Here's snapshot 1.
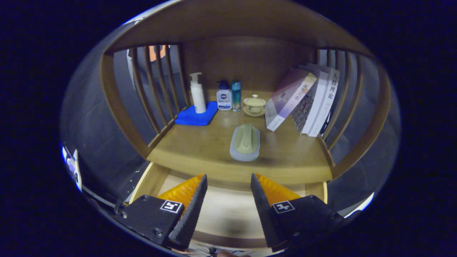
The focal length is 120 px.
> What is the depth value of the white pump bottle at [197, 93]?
The white pump bottle at [197, 93] sits about 39.5 centimetres away.
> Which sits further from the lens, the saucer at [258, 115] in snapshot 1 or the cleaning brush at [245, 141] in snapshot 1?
It's the saucer.
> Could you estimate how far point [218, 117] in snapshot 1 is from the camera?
Maybe 43.4 centimetres.
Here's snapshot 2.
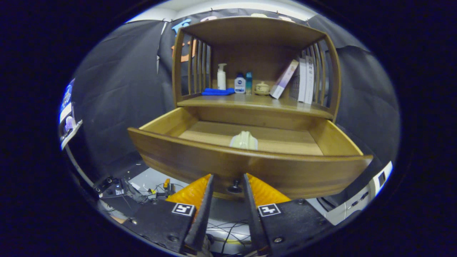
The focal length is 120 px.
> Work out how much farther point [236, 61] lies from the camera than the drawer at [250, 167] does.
Estimated 40.7 centimetres.
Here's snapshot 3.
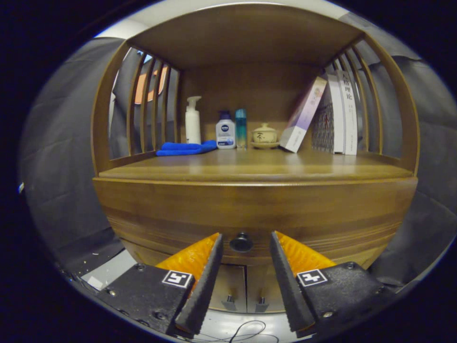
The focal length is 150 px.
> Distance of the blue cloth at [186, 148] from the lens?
That's 45.7 centimetres.
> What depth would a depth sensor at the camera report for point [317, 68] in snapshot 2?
It's 30.1 centimetres away.
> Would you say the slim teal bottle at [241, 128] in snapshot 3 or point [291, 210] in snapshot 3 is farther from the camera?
I think the slim teal bottle at [241, 128] in snapshot 3.
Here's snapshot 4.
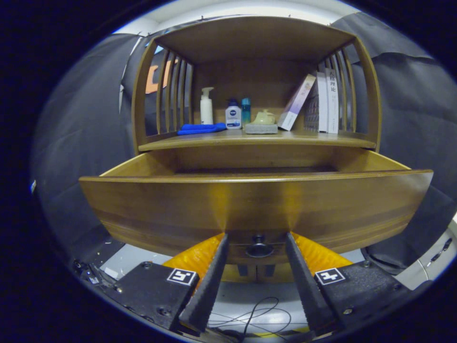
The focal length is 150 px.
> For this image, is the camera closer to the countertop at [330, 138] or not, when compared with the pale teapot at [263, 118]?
yes
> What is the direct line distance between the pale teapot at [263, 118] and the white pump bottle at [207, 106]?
I'd say 29.2 centimetres.
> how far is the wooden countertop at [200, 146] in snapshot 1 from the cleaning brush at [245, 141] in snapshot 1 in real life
Somewhere around 13.3 centimetres.
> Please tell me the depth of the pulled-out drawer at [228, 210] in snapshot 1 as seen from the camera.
It's 24.8 centimetres away.
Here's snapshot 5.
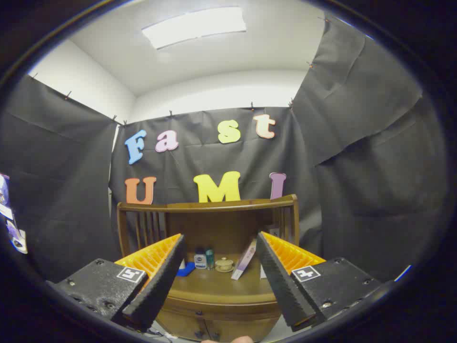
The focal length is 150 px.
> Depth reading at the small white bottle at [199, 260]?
The small white bottle at [199, 260] sits about 67.6 centimetres away.
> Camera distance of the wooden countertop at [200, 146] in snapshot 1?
Maybe 31.1 centimetres.
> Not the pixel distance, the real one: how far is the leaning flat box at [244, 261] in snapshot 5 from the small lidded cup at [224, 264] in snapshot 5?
About 14.8 centimetres.
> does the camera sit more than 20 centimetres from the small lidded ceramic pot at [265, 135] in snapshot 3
yes
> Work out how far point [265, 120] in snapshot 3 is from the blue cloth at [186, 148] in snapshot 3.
It's about 31.5 centimetres.
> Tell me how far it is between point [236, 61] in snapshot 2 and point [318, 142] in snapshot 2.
61.6 centimetres or so.
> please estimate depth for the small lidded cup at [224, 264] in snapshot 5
Around 62.4 centimetres.
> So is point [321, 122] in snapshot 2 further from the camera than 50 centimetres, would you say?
no
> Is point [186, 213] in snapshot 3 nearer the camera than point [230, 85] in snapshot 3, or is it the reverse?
Point [186, 213] in snapshot 3 is in front.
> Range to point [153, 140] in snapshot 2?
16.7 centimetres or so.
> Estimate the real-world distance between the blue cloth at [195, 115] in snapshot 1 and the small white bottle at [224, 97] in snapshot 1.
roughly 13.7 centimetres
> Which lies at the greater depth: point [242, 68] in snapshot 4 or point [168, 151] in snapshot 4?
Point [242, 68] in snapshot 4 is the farther one.
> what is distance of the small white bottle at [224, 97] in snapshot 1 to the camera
43.6 centimetres from the camera.
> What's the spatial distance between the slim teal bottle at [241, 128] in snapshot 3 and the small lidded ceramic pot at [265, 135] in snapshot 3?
~9.9 centimetres
